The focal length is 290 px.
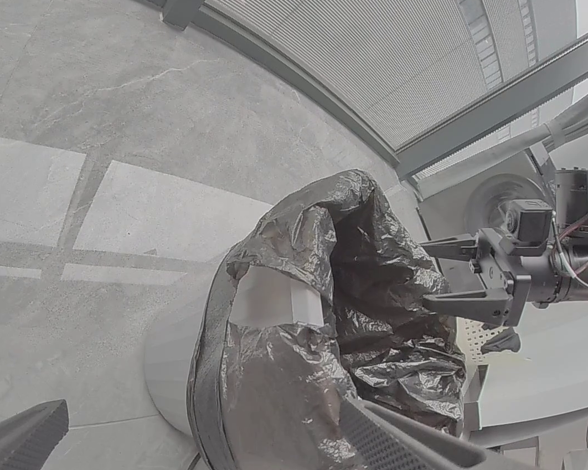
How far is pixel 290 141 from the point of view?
2.492 feet

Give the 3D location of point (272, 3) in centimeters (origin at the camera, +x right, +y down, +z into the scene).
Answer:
(-1.7, -69.7, 75.3)

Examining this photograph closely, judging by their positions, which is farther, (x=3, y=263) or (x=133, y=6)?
(x=133, y=6)

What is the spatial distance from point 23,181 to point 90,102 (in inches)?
6.89

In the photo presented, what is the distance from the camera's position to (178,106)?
475 mm

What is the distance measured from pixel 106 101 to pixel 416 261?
1.488ft

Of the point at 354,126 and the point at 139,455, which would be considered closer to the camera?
the point at 139,455

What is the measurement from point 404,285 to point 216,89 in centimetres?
57.3

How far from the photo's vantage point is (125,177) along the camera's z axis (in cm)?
33.2

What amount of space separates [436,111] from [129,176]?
1.559 meters

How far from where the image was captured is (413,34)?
967mm

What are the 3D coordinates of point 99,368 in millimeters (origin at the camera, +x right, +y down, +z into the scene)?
(-186, 134, 220)

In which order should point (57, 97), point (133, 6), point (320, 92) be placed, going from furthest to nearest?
point (320, 92) > point (133, 6) > point (57, 97)

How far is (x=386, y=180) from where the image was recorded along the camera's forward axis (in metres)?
1.398

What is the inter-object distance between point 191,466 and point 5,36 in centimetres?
66.5

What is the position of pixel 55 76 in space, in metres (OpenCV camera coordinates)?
(-0.326, -0.252, 0.296)

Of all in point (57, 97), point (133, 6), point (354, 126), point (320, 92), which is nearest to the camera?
point (57, 97)

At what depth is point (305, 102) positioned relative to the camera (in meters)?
1.008

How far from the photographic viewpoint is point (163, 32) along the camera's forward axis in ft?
1.826

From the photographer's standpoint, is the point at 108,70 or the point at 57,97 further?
the point at 108,70

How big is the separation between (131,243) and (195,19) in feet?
2.357

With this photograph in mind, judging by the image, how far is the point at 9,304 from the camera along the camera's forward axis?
0.171 metres

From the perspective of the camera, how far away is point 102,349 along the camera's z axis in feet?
0.756
